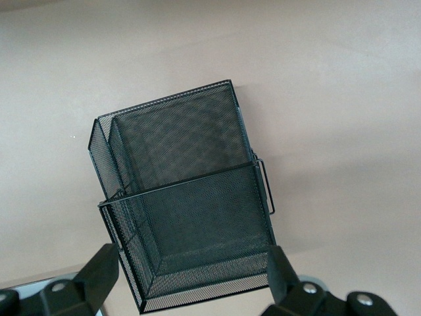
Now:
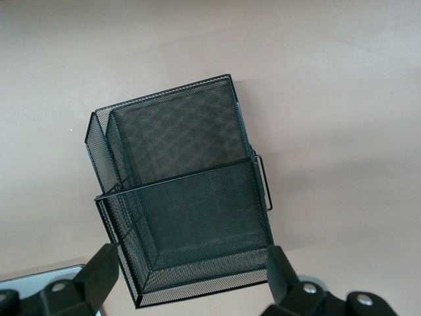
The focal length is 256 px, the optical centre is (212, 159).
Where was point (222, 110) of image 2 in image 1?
[223, 115]
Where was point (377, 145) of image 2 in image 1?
[378, 147]
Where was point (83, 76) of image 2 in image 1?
[85, 84]
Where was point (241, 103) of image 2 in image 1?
[242, 108]
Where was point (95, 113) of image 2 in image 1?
[98, 120]
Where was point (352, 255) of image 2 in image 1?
[356, 257]
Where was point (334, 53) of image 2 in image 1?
[333, 57]
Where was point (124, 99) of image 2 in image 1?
[126, 105]
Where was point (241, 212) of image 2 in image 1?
[244, 216]
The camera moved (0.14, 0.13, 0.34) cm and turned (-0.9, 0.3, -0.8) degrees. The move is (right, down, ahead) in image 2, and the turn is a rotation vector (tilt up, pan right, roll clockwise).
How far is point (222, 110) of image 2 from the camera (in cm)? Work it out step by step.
Same point in image 1: (223, 115)
Lens distortion: small
Corrected for the turn = (223, 115) rotated by (0.9, -0.3, 0.8) degrees = (222, 111)
Parallax in y = 111 - 110 = 1 px, too small to triangulate
Depth by eye ≈ 50.0 cm
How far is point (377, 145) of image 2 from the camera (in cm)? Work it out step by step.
Same point in image 1: (378, 147)
Lens distortion: small
Corrected for the turn = (378, 147) rotated by (0.9, -0.3, 0.8) degrees = (376, 145)
Parallax in x = 376 - 377 = -1 px, too small to triangulate
Depth by eye ≈ 50.5 cm
